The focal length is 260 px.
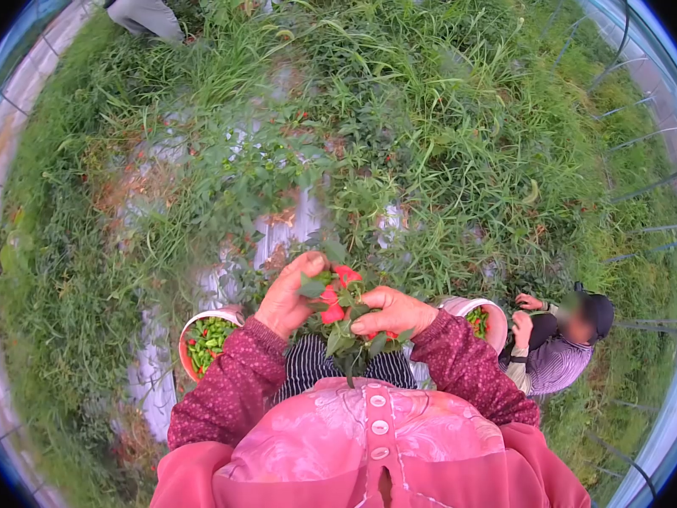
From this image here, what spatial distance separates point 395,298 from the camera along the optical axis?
0.323m

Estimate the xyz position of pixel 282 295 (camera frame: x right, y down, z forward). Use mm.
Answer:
(-74, 56, 341)

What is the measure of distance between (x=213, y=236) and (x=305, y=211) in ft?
1.488

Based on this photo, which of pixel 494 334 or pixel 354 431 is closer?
pixel 354 431

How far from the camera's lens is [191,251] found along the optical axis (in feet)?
3.766

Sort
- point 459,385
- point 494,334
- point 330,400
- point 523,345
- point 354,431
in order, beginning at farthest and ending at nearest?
point 494,334 > point 523,345 > point 459,385 > point 330,400 > point 354,431

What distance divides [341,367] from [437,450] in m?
0.677

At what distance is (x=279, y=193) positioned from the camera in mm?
1237

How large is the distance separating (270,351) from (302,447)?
175mm

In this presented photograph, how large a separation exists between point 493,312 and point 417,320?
0.949 meters

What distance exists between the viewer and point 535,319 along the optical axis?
3.445ft

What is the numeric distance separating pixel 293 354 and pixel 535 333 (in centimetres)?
123.9

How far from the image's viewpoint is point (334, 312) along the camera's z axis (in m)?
0.303

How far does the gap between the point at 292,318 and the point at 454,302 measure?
36.17 inches

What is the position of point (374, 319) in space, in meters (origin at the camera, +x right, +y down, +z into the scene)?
(0.043, 0.078, 0.303)

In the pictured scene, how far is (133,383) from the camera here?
3.317 ft

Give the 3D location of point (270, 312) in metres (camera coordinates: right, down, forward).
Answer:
(-0.094, 0.080, 0.345)

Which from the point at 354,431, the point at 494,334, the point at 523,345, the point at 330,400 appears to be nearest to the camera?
the point at 354,431

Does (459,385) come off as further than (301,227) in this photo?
No

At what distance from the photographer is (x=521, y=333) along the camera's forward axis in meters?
0.826

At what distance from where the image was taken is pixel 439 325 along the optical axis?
1.040ft

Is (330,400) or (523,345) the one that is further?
(523,345)

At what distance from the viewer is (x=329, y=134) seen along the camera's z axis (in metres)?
1.201
